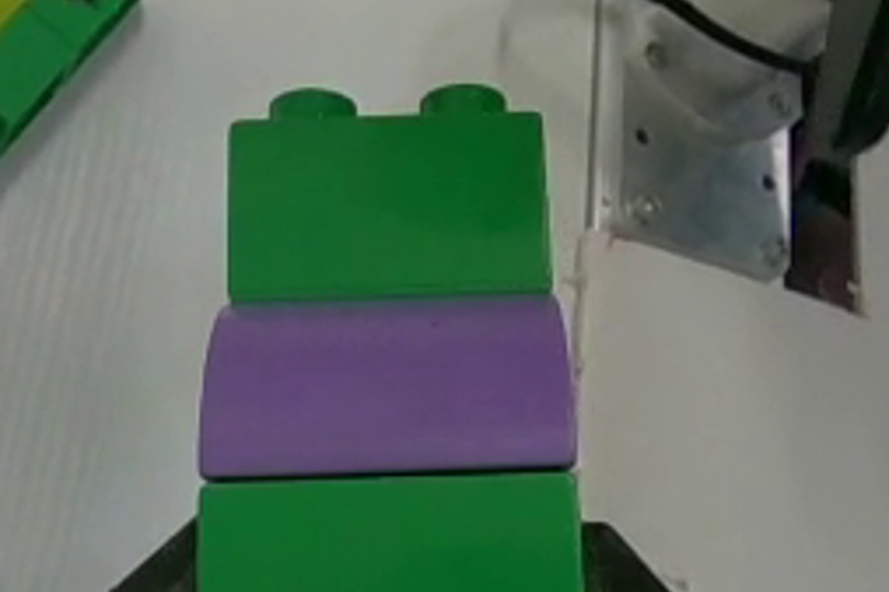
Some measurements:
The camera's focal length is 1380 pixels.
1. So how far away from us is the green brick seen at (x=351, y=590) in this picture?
11.4 cm or so.
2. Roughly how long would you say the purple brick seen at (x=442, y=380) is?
Probably 3.2 cm.
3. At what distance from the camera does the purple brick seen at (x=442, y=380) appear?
Somewhere near 12.0 cm.
